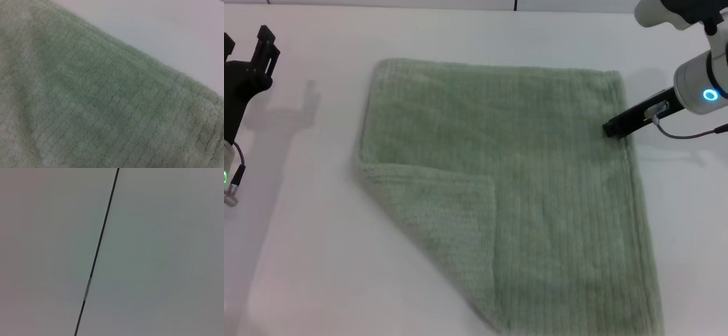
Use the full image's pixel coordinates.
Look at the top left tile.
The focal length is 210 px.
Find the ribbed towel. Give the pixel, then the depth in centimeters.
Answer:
(98,104), 20.5 centimeters

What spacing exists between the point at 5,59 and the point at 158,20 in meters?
0.179

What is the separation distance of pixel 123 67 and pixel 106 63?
1.9 centimetres

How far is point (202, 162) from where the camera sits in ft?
0.571

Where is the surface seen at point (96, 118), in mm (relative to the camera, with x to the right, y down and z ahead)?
(-17, 32, 198)

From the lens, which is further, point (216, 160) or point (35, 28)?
point (35, 28)

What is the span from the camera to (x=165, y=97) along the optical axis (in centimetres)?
20.2

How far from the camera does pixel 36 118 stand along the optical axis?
7.99 inches

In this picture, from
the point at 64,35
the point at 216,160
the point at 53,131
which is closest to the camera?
the point at 216,160

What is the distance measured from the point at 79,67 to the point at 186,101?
112 millimetres

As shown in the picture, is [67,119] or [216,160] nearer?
[216,160]

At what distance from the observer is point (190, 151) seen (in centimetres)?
17.8

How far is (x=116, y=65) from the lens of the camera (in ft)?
0.730

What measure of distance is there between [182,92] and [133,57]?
6.2cm

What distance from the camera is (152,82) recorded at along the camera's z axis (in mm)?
211

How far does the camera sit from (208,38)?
0.763 feet

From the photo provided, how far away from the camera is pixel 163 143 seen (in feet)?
0.601

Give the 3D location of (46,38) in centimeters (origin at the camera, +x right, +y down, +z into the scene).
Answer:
(-7.8, -5.2, 24.4)
